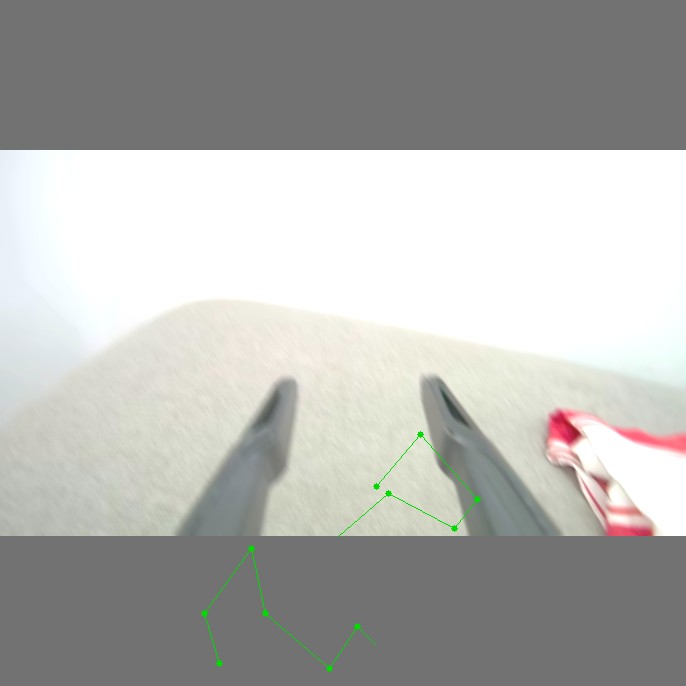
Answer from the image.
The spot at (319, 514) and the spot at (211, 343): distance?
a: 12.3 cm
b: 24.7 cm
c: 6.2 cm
b
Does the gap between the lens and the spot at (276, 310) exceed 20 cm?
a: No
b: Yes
b
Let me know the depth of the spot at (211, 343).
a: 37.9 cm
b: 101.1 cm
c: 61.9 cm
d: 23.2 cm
a
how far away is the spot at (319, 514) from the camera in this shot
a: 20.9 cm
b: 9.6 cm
a
